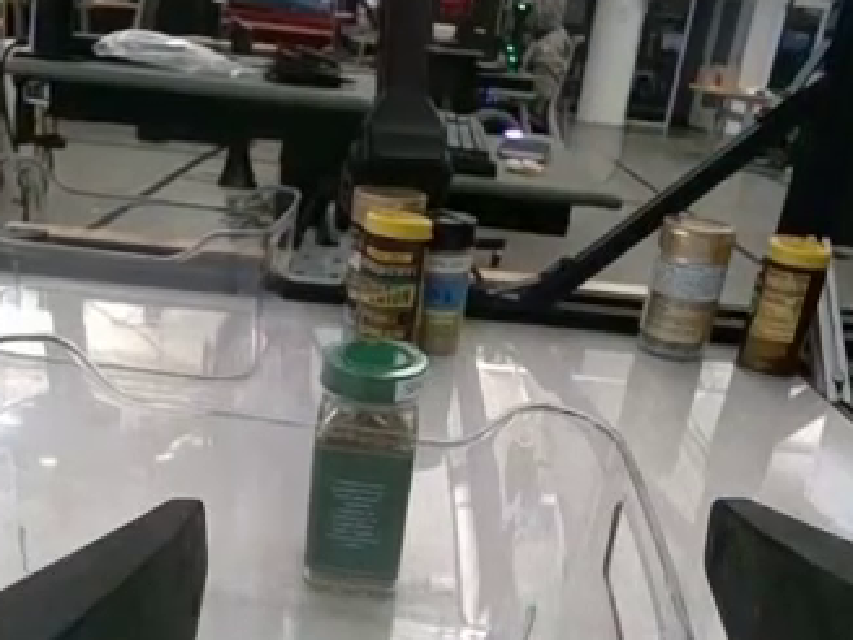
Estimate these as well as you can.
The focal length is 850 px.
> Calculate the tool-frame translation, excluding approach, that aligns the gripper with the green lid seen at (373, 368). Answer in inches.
Left 0.6 inches / down 2.2 inches
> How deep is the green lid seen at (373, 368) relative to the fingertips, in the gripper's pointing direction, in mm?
233 millimetres
